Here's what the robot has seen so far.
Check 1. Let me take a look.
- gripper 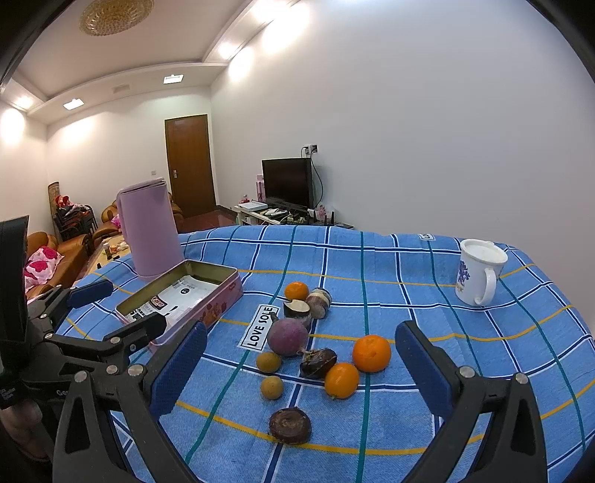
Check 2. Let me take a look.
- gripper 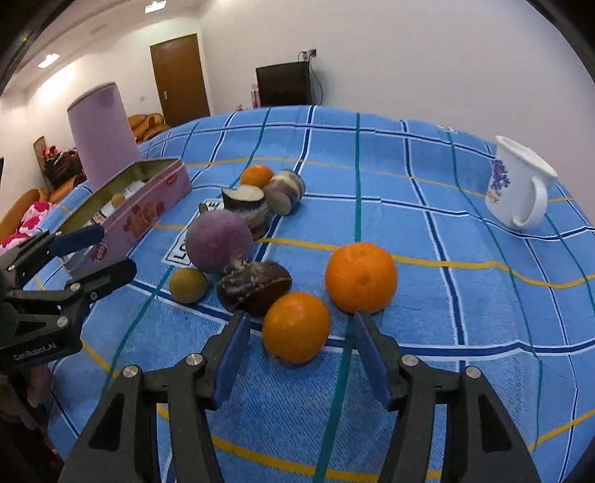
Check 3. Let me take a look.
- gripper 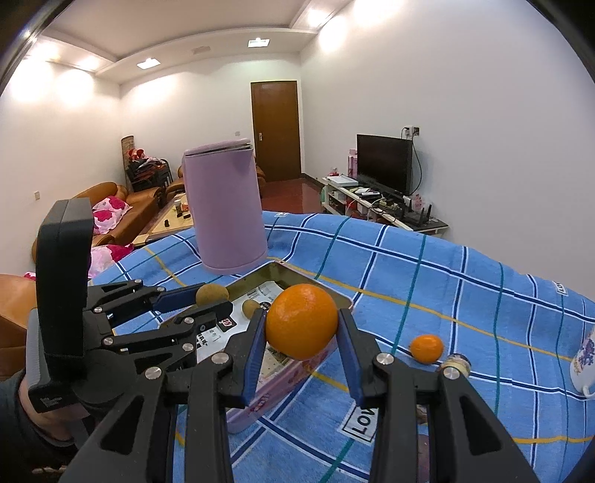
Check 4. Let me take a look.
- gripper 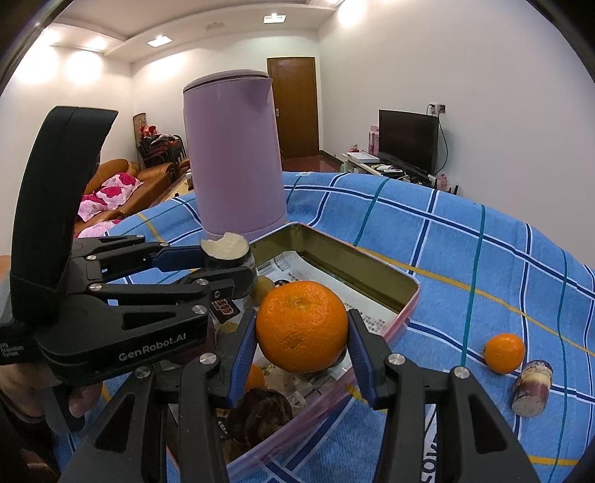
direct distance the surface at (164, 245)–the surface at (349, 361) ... 0.164m
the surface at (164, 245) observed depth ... 0.151m
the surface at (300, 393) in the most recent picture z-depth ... 0.139m
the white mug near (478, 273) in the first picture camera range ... 0.293m
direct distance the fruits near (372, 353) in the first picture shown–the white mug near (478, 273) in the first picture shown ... 0.237m
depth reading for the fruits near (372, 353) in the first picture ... 0.230m
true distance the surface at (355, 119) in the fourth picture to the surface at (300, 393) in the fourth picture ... 3.081m
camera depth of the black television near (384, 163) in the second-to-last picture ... 1.730m
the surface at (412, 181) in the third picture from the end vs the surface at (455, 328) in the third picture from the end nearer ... the surface at (455, 328) in the third picture from the end
